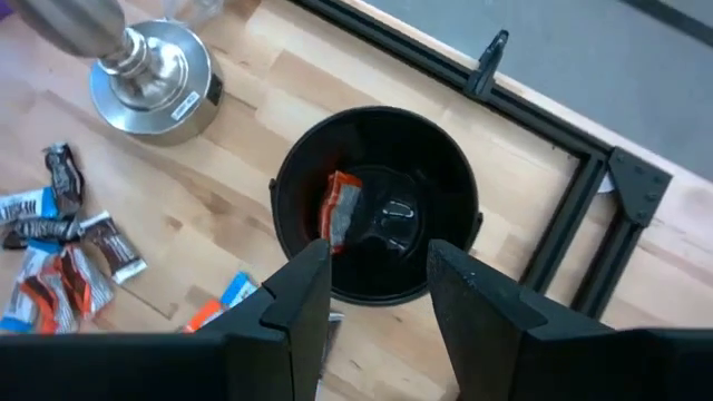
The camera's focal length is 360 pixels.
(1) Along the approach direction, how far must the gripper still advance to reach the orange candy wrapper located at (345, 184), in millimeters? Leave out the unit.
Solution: 246
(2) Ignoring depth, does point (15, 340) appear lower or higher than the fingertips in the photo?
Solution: lower
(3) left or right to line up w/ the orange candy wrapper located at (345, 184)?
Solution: left
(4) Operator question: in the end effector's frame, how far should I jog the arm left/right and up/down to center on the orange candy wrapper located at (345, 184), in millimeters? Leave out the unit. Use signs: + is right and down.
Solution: [-21, 57]
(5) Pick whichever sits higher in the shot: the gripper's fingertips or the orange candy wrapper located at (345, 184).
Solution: the orange candy wrapper located at (345, 184)
